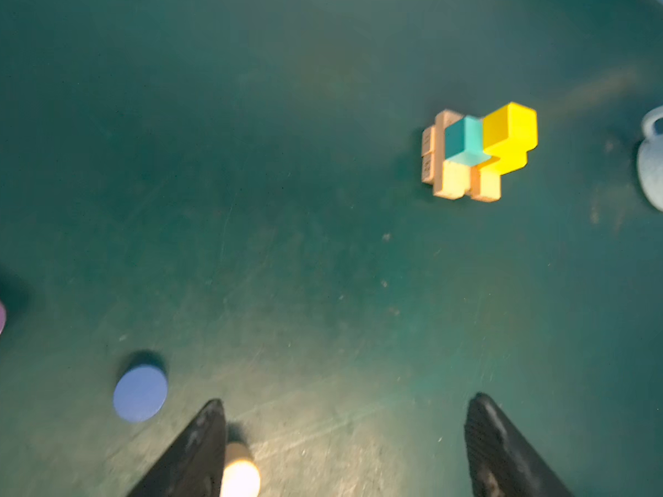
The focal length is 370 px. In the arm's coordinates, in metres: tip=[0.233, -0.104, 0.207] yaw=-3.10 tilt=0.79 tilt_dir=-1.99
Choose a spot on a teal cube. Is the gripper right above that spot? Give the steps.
Teal cube: at (465, 154)
Going straight down, the gripper lands at: (230, 336)
Offset right in the picture ≈ 0.180 m
Offset up in the picture ≈ 0.135 m
Picture right, in the arm's axes = (cos(yaw), sin(yaw)) = (cos(-3.10), sin(-3.10)) = (-0.999, -0.042)
Picture up, in the arm's axes = (-sin(yaw), cos(yaw)) = (0.042, -0.999)
Move = offset right * picture right + offset up * picture up = 0.180 * (-0.999, -0.042) + 0.135 * (0.042, -0.999) = (-0.174, -0.142) m
Target = tip + move = (0.233, -0.104) + (-0.174, -0.142) = (0.059, -0.246) m
Length of the move = sqrt((-0.174)^2 + (-0.142)^2) = 0.225 m
Lined up (within 0.02 m)? 0.225 >= 0.02, so no
